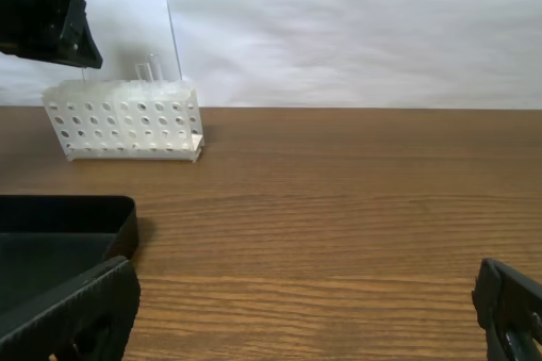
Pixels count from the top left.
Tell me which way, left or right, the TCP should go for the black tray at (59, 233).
left
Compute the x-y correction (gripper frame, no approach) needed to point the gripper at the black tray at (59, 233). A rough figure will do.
25 centimeters left, 15 centimeters down
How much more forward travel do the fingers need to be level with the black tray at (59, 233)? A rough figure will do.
roughly 20 centimeters
